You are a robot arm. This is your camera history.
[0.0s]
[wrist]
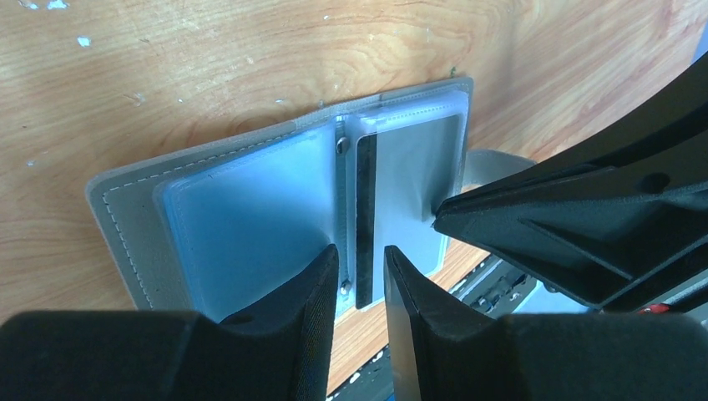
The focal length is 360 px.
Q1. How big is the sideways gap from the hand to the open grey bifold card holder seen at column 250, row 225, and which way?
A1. Left: 3.5 centimeters.

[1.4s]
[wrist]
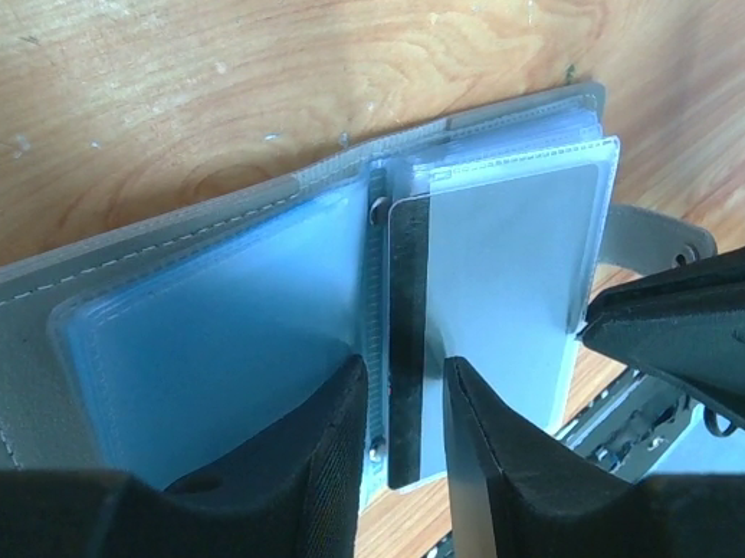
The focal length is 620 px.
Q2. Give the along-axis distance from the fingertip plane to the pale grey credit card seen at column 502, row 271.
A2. 1.7 centimeters.

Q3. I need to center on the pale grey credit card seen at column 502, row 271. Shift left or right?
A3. Right.

